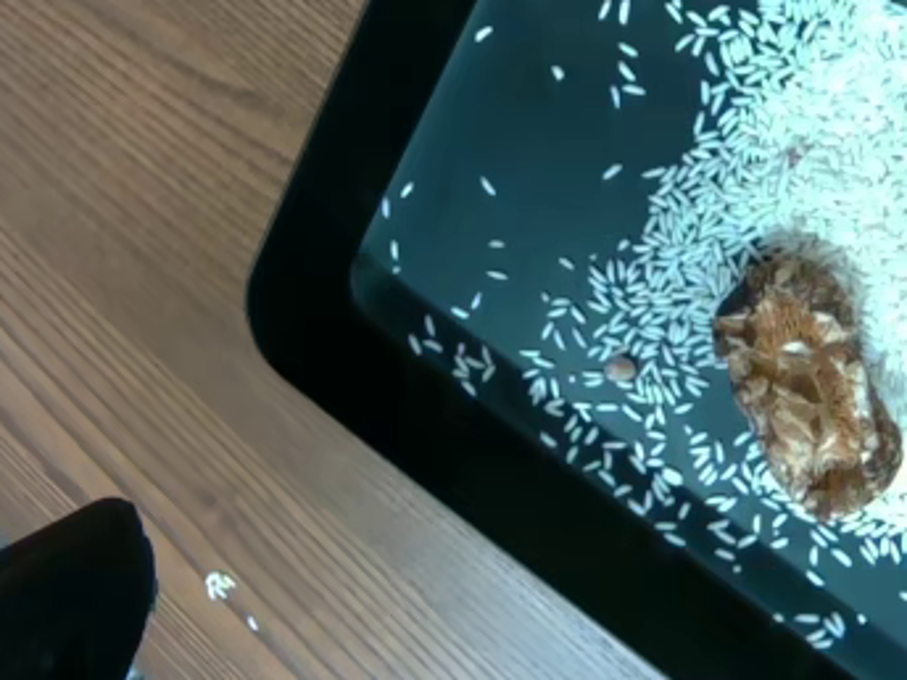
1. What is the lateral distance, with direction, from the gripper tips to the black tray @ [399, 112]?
left: 4.9 centimetres
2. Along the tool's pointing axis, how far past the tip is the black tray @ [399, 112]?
18.0 centimetres
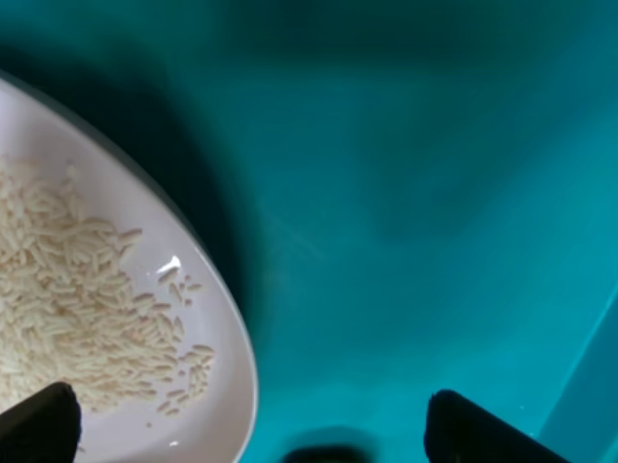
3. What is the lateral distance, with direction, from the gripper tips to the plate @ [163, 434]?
left: 3.2 centimetres
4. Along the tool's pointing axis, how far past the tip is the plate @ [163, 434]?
4.4 centimetres
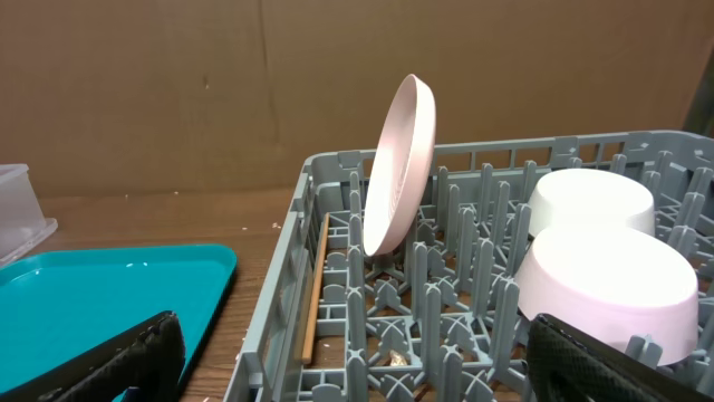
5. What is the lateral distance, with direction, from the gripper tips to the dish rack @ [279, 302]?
left: 5.2 centimetres
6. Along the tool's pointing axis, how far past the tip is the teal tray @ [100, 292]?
25.2 centimetres
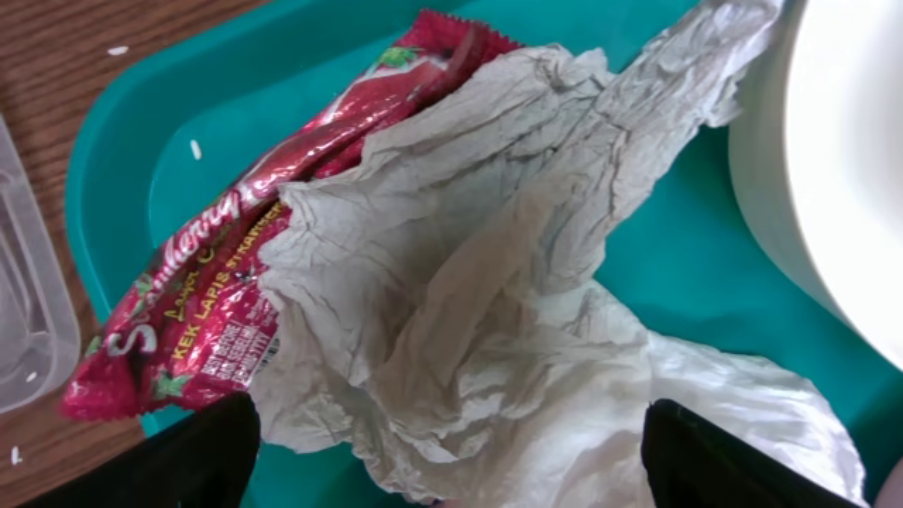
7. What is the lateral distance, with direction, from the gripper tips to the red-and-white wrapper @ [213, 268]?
left: 6.2 centimetres
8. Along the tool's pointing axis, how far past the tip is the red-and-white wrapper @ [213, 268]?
3.5 centimetres
